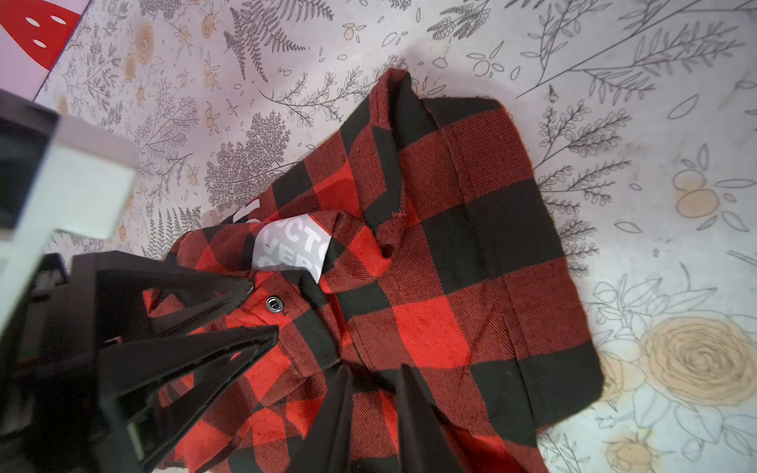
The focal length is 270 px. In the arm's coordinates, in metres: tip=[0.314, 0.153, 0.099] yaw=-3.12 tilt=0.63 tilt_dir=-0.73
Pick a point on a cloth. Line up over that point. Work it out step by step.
Cloth: at (442, 291)
Where the gripper would land: (429, 314)
Gap right in the image: about 0.007 m
Gap up in the image: about 0.015 m
Image right, in the arm's axes = (cos(yaw), sin(yaw)) = (cos(-3.12), sin(-3.12)) = (-1.000, -0.022)
Image up, in the arm's axes = (-sin(yaw), cos(yaw)) = (0.022, -1.000)
Move = gap right * image right + gap up * image up = 0.007 * (-1.000, -0.022) + 0.015 * (0.022, -1.000) = (-0.007, -0.015) m
Target = tip + move = (0.314, 0.153) + (-0.007, -0.015) = (0.307, 0.138) m
Distance to move = sqrt((-0.007)^2 + (-0.015)^2) = 0.017 m
Lined up already (within 0.02 m)? 0.017 < 0.02, so yes
